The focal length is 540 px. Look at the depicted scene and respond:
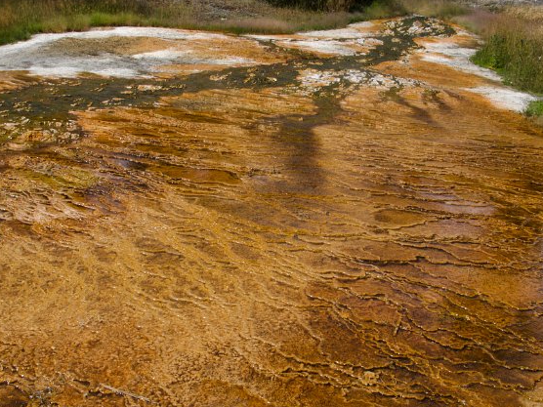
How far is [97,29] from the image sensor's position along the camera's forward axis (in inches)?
461

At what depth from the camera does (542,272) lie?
13.3ft

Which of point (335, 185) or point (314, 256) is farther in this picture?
point (335, 185)

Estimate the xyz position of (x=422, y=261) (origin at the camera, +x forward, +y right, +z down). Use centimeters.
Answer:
(404, 111, 43)

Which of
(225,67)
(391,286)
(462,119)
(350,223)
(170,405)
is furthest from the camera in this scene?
(225,67)

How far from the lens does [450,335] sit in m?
3.31

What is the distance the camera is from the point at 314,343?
315cm

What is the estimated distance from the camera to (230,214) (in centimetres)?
452

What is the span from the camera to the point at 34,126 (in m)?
6.13

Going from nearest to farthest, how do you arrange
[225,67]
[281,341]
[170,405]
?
[170,405] → [281,341] → [225,67]

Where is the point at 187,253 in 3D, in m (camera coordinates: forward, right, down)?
(3.93, -0.61, 0.36)

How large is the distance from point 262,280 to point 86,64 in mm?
6761

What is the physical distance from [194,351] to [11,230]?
6.46 feet

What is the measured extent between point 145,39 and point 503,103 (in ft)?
22.3

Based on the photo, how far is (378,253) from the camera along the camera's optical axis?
410 cm

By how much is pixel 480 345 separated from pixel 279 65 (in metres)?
7.57

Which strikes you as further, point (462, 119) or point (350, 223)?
point (462, 119)

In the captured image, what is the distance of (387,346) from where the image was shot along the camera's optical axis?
10.4 feet

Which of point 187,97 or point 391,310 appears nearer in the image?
point 391,310

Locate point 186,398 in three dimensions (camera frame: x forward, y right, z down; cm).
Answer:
(271, -43, 98)

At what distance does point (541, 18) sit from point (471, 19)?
2.03 meters

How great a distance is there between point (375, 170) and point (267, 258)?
2.12 meters

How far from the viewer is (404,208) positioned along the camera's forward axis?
4.82m
